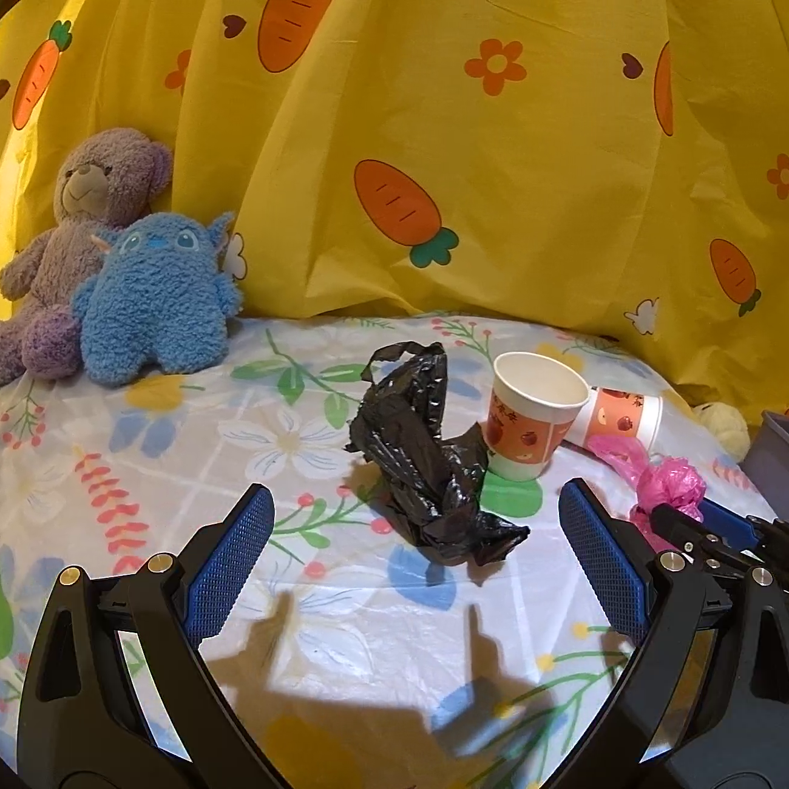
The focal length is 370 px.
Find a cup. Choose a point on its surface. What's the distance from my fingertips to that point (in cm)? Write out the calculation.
Where the fingertips would meet: at (415, 482), depth ≈ 13.1 cm
Cup: at (537, 401), depth ≈ 22.3 cm
Forward = object depth - fingertip depth = 22.3 - 13.1 = 9.2 cm
Right of the fingertips ≈ 7.6 cm
Down from the fingertips ≈ -2.5 cm
Straight-line distance = √(forward² + right² + down²) = √(9.2² + 7.6² + (-2.5)²) = 12.2 cm
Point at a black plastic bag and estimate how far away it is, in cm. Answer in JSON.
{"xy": [433, 475], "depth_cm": 18.8}
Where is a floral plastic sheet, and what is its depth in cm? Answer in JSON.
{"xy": [358, 653], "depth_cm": 14.6}
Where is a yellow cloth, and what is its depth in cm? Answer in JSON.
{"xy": [355, 130], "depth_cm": 33.4}
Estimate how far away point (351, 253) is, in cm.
42.0
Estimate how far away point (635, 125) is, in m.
0.267
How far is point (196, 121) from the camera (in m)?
0.282
